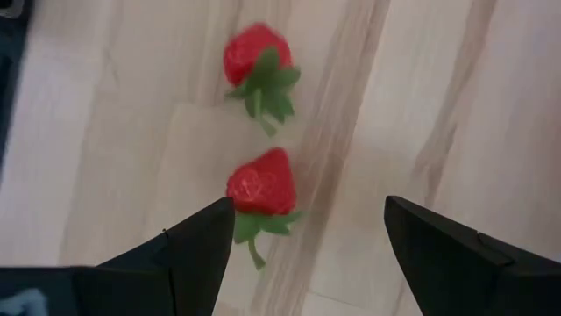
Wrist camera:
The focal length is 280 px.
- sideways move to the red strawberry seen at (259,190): left: 20mm
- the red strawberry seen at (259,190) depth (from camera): 119mm
